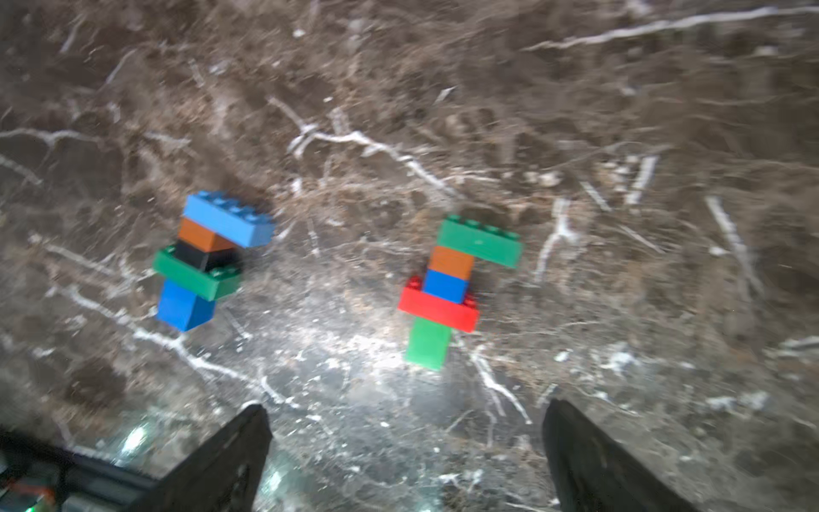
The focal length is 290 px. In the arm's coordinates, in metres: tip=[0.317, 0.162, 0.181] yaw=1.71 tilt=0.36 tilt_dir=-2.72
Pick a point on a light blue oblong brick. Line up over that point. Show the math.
Light blue oblong brick: at (217, 212)
Going straight down, the gripper lands at: (429, 300)
Error right in the picture ≈ -0.183 m
Error up in the picture ≈ 0.066 m
Picture right, in the arm's axes = (cos(yaw), sin(yaw)) = (cos(1.71), sin(1.71)) = (-0.139, 0.990)
Picture up, in the arm's axes = (-sin(yaw), cos(yaw)) = (-0.990, -0.139)
Move = error right · picture right + error up · picture up = -0.183 · (-0.139, 0.990) + 0.066 · (-0.990, -0.139) = (-0.040, -0.190) m
New position = tip + move = (0.317, 0.162) + (-0.040, -0.190) = (0.277, -0.028) m
Length of the move = √((-0.040)² + (-0.190)²) = 0.194 m
Lined up before moving (within 0.02 m)? 0.194 ≥ 0.02, so no
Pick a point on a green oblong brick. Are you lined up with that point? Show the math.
Green oblong brick: at (217, 283)
Going straight down, the gripper lands at: (429, 300)
Error right in the picture ≈ -0.190 m
Error up in the picture ≈ 0.006 m
Picture right, in the arm's axes = (cos(yaw), sin(yaw)) = (cos(1.71), sin(1.71)) = (-0.139, 0.990)
Picture up, in the arm's axes = (-sin(yaw), cos(yaw)) = (-0.990, -0.139)
Move = error right · picture right + error up · picture up = -0.190 · (-0.139, 0.990) + 0.006 · (-0.990, -0.139) = (0.020, -0.189) m
New position = tip + move = (0.317, 0.162) + (0.020, -0.189) = (0.337, -0.027) m
Length of the move = √(0.020² + (-0.189)²) = 0.190 m
Lined up (within 0.02 m)? 0.190 ≥ 0.02, so no
